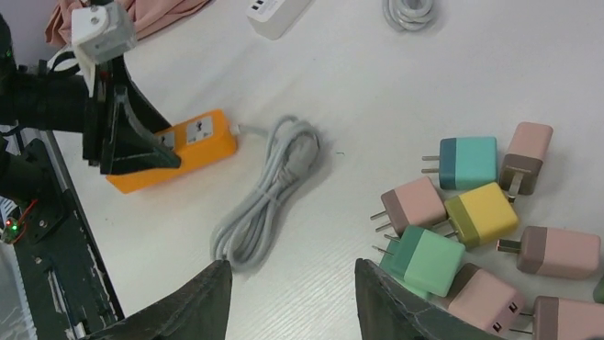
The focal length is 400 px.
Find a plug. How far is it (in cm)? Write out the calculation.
Pixel: (477, 216)
Edges: (454, 227), (508, 202)
Size in the image = √((508 - 454)² + (227 - 202)²) = 60 px
Actual size ≈ 4.5 cm
Depth = focal length · actual size / size in the image = 400 · 4.5 / 60 = 30.0 cm
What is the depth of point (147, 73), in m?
0.60
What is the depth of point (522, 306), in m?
0.28
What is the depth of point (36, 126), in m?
0.37
